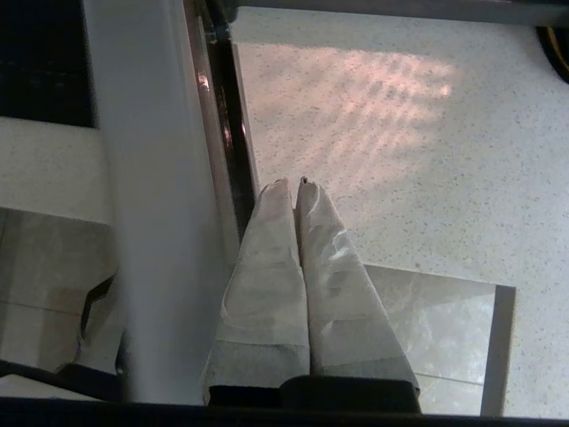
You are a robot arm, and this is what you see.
Q: I'd like the distance from the camera to the spot at pixel (441, 74). No need to be exact. Write numbers in words.
A: Forty-one centimetres.
Q: Could you check if the spot at pixel (474, 50) is closer to the camera than 30 centimetres?
A: No.
Q: If I'm looking through this camera, how far away is the spot at pixel (10, 124)? No need to be exact. Write numbers in words.
A: Forty centimetres.
